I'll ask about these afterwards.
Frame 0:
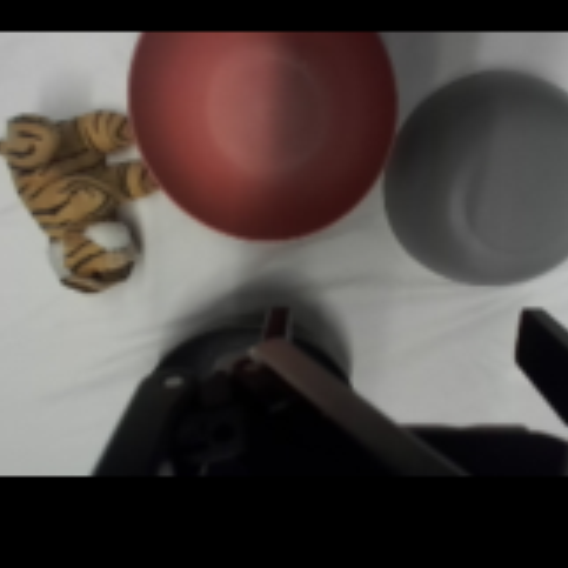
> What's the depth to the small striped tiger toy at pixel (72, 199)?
The depth is 0.295 metres.
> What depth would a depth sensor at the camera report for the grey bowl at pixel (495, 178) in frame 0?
Depth: 0.276 metres.
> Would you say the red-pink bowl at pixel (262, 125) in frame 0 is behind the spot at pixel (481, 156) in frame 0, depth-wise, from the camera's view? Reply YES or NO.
YES
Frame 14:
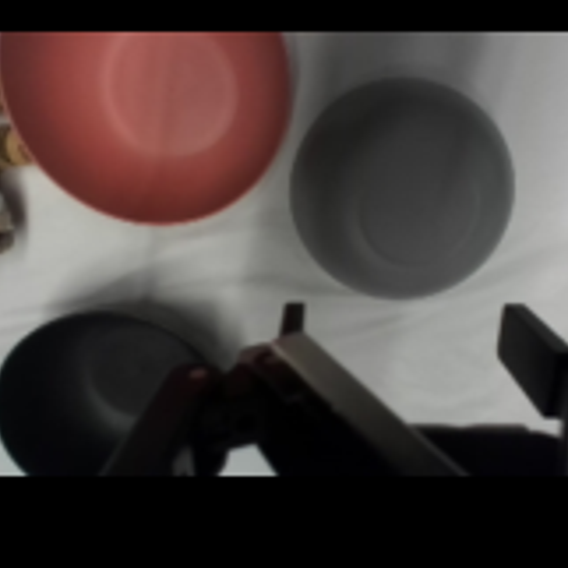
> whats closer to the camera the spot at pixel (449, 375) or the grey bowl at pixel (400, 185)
The grey bowl at pixel (400, 185) is nearer the lens.
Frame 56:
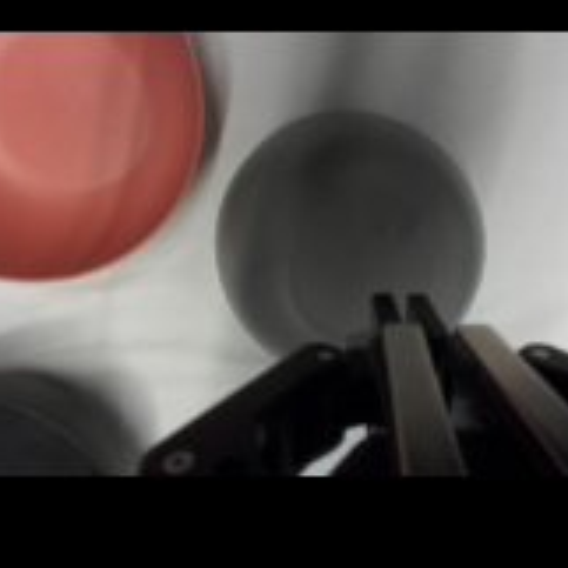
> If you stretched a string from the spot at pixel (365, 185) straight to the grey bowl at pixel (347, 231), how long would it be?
Approximately 0.025 metres.
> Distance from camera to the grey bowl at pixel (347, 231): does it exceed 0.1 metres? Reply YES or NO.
YES
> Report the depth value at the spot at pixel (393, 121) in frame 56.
0.234 metres or so.
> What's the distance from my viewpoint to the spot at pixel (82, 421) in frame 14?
About 0.393 metres from the camera.
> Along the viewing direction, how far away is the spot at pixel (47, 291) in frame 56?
0.282 metres.
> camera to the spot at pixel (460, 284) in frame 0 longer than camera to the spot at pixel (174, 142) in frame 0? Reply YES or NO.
YES
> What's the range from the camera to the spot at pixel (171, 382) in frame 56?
0.302 metres from the camera.
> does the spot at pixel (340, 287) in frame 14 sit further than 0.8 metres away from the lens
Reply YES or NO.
NO
